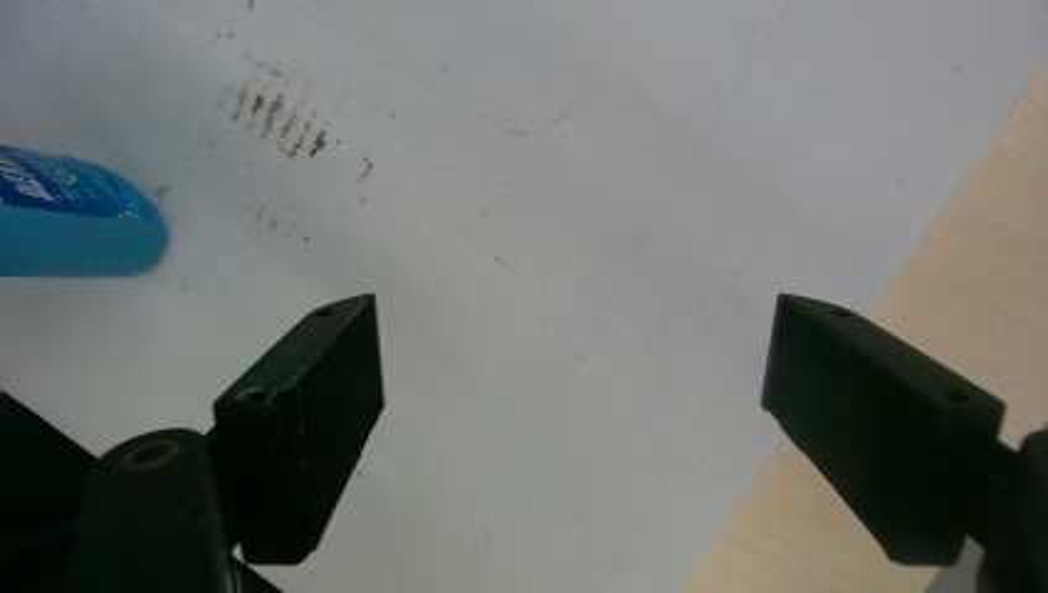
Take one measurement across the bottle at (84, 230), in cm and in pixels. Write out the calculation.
Actual size ≈ 6.3 cm
Endpoints: (84, 161), (84, 275)
Size in the image = 275 - 161 = 114 px
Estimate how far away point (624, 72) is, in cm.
29.6
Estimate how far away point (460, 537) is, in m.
0.307
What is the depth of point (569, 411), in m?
0.300
